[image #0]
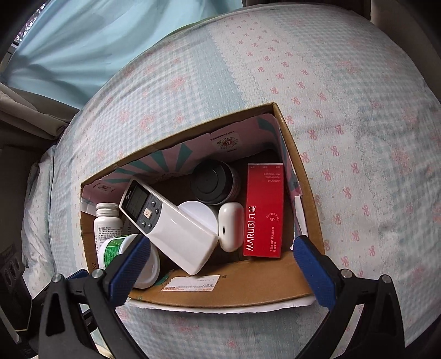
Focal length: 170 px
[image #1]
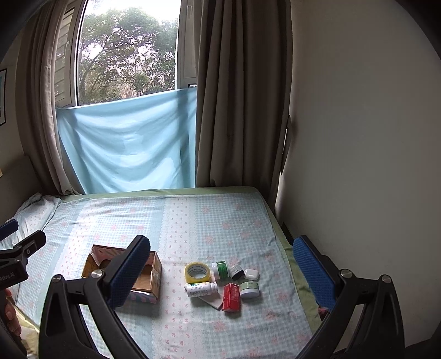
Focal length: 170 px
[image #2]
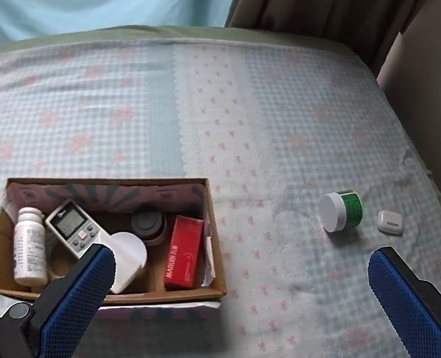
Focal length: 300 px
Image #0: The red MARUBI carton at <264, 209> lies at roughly 6.9 inches from the camera.
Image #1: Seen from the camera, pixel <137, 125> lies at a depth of 40.1 inches.
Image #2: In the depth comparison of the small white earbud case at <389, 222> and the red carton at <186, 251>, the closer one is the red carton.
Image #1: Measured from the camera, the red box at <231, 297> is 19.3 inches away.
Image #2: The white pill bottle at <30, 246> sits 14.1 inches from the camera.
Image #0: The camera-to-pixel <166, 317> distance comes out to 8.8 inches.
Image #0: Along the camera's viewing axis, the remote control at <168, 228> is 7.4 inches out.
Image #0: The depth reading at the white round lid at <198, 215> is 7.7 inches.
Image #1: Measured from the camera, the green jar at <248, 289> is 20.0 inches away.
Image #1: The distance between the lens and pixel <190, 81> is 37.1 inches.
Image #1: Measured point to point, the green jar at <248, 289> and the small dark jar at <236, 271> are 3.5 inches apart.
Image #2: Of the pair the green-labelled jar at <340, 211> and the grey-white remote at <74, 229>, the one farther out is the green-labelled jar.
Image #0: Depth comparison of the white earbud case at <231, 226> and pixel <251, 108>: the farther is the white earbud case at <231, 226>.
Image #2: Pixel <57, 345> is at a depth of 2.7 inches.
